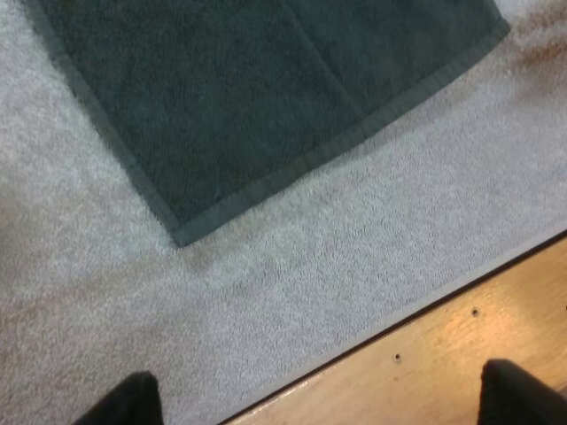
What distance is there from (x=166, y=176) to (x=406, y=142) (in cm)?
16.2

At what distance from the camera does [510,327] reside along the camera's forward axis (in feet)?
1.272

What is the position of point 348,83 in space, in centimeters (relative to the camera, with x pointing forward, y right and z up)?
(35.6, 3.4, 9.1)

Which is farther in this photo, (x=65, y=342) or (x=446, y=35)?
(x=446, y=35)

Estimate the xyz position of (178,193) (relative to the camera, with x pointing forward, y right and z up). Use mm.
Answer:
(317, -69, 17)

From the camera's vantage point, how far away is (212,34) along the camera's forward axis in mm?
330

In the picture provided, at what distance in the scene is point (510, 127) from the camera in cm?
39.9

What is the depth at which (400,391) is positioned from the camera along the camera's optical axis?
0.355 metres

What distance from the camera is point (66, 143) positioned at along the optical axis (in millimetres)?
300

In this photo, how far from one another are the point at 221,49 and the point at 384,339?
0.212 m

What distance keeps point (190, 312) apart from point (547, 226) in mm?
270

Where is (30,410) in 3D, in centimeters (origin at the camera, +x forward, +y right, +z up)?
(28.5, -13.9, -9.9)

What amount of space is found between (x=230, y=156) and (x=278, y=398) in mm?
149

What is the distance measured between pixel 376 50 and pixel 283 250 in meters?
0.149

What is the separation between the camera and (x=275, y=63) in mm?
342

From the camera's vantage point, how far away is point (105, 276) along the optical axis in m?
0.301

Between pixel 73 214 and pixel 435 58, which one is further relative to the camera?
pixel 435 58

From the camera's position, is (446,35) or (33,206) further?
(446,35)

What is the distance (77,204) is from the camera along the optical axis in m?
0.300

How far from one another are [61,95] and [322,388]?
22.9cm

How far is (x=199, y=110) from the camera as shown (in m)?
0.325
